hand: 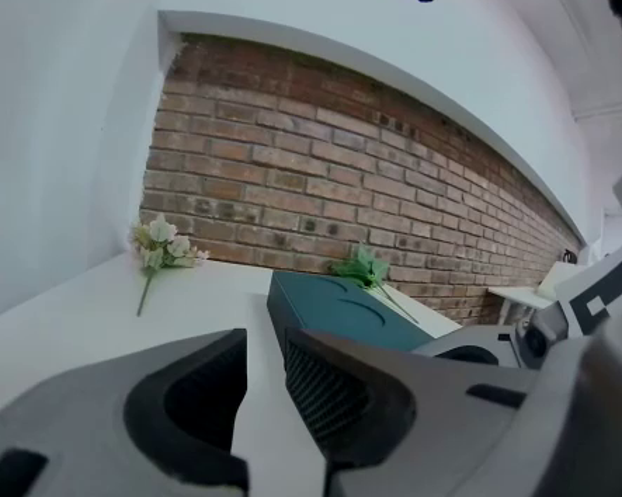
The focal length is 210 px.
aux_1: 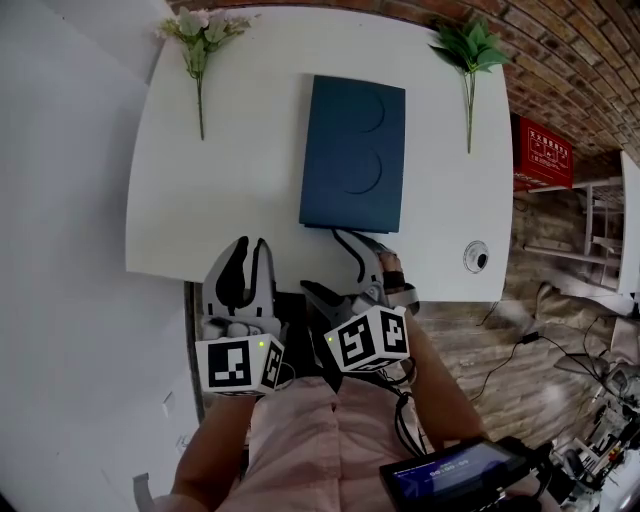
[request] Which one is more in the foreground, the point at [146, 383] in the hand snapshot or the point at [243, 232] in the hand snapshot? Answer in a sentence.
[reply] Pretty sure it's the point at [146, 383] in the hand snapshot.
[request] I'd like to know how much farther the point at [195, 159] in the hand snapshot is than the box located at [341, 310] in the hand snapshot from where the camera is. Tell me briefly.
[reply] by 223 mm
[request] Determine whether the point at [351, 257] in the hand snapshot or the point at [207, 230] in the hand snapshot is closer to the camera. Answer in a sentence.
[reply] That's the point at [207, 230] in the hand snapshot.
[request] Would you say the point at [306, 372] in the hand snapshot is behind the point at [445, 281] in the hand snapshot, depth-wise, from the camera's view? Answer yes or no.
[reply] no
